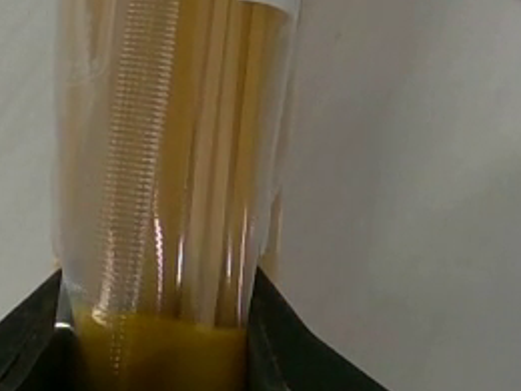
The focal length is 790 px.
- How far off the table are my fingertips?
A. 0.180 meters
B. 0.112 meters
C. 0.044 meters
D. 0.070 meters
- C.
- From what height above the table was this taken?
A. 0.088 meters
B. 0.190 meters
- B.
